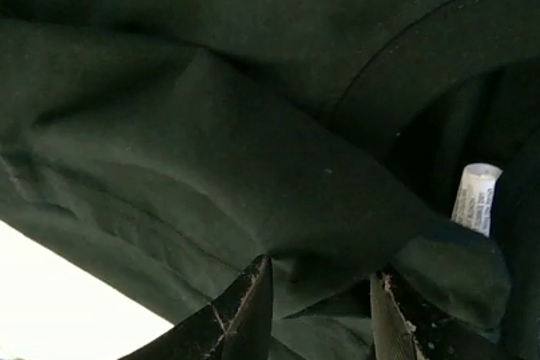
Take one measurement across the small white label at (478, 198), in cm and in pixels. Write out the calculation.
Physical size ≈ 1.1 cm
Opposite edges: (457, 194), (492, 201)
Size in pixels = √((492 - 457)² + (201 - 194)²) = 36 px
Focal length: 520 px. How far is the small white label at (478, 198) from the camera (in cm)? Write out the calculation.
Depth = focal length · physical size / size in pixels = 520 · 1.1 / 36 = 15.9 cm
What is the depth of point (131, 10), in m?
0.19
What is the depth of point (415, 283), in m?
0.17
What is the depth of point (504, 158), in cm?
15.2
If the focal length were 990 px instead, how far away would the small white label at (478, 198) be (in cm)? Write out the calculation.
Depth = focal length · physical size / size in pixels = 990 · 1.1 / 36 = 30.2 cm
